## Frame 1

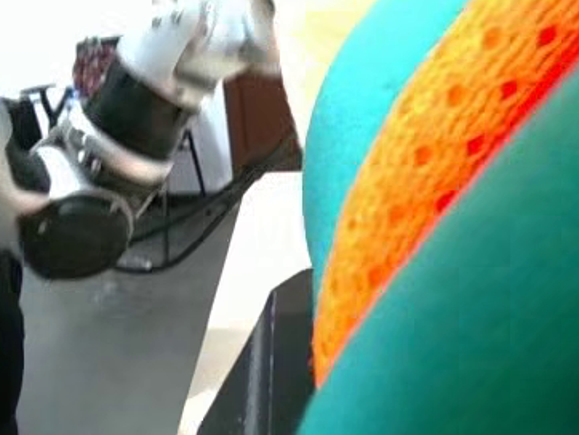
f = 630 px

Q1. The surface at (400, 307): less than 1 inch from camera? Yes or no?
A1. no

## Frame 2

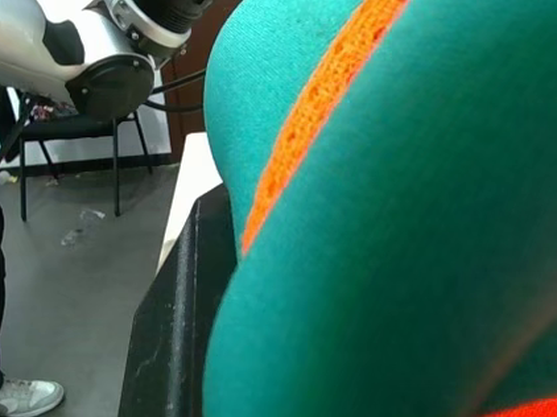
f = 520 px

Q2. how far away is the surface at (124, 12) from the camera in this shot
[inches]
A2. 14.0

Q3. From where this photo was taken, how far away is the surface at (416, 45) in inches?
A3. 2.0

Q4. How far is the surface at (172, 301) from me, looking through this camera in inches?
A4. 2.7

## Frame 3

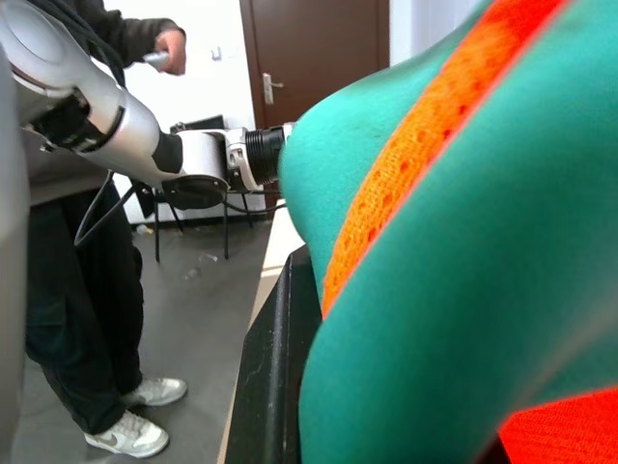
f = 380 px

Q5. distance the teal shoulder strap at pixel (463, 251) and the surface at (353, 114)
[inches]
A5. 1.4

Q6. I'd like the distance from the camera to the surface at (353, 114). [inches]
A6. 2.9

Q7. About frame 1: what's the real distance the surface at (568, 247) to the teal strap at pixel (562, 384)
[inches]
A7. 0.5

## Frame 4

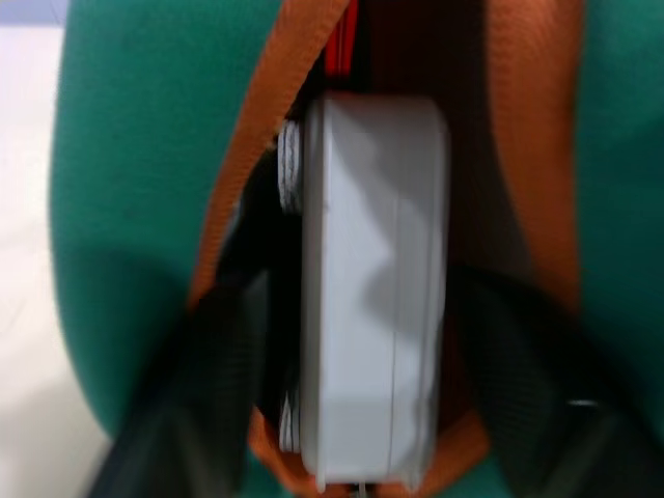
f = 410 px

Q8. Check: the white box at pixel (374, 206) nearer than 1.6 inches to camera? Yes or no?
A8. no

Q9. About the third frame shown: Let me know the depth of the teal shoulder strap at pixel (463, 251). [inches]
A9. 2.0

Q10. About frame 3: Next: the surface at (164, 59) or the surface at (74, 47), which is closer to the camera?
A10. surface at (74, 47)

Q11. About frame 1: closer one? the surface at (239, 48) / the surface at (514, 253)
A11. surface at (514, 253)

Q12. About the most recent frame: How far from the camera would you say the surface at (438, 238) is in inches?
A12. 3.0

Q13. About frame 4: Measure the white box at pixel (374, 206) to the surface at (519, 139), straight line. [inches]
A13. 1.0

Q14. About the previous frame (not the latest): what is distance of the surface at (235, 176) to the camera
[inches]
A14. 15.9

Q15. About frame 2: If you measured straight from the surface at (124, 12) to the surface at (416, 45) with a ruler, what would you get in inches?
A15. 13.8

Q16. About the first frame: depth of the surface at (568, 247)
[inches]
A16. 2.2

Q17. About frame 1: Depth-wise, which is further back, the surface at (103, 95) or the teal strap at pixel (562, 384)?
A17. surface at (103, 95)

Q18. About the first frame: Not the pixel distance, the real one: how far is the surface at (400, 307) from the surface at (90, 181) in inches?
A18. 12.7

